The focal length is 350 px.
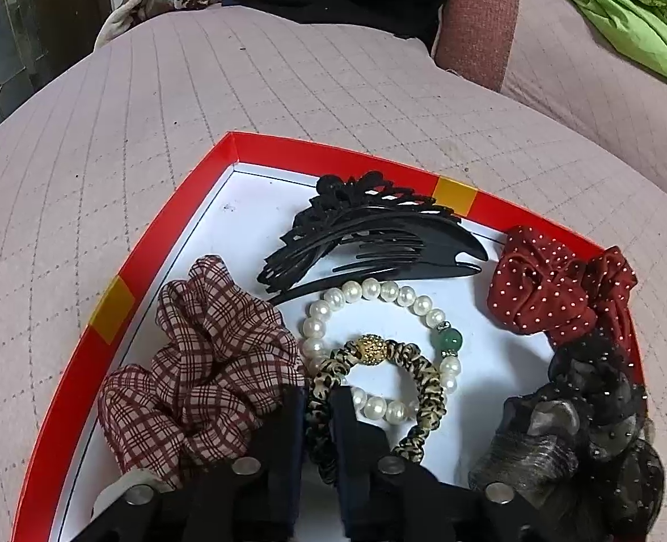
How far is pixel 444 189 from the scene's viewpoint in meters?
0.195

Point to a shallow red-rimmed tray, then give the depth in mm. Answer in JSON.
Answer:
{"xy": [119, 291], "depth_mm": 126}

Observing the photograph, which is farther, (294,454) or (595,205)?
(595,205)

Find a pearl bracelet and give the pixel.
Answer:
[368,291]

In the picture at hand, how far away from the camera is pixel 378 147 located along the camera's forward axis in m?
0.254

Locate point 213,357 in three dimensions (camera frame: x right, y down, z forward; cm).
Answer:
(-4.0, 2.8, 11.0)

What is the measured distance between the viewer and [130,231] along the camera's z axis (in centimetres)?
17.9

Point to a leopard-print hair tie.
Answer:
(428,382)

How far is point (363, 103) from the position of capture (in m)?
0.297

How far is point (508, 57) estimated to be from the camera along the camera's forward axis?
1.276ft

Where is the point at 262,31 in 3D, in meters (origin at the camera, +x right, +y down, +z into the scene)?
(-0.091, -0.330, 0.389)

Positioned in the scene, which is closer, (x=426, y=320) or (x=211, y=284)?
(x=211, y=284)

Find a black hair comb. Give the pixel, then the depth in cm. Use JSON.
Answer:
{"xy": [368, 235], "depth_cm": 15.5}

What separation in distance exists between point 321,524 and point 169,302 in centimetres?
9.8

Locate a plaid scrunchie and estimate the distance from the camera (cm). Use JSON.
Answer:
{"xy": [210, 360], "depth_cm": 10.8}

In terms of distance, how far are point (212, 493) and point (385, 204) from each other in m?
0.135

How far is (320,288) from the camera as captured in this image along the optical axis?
0.507ft

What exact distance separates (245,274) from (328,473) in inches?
3.89

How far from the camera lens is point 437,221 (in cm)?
15.8

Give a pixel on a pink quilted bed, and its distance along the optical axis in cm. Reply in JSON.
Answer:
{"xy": [39, 223], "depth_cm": 17.8}

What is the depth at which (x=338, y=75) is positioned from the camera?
32.8 centimetres

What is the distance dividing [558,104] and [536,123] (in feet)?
0.383

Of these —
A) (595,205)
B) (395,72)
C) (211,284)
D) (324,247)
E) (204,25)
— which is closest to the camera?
(211,284)
